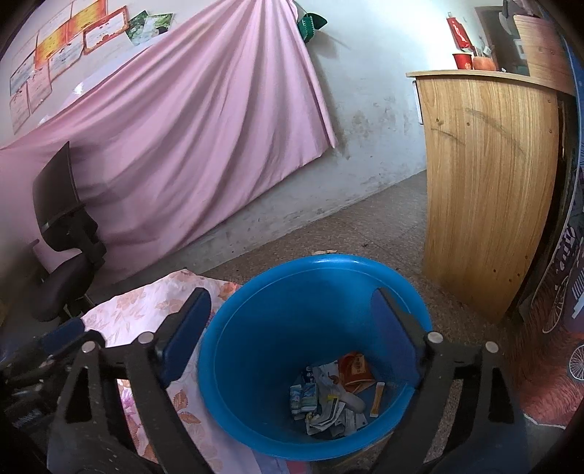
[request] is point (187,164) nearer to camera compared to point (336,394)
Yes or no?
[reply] No.
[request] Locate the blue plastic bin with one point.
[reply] (255,327)
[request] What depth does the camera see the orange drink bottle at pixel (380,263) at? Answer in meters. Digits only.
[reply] Not in frame.
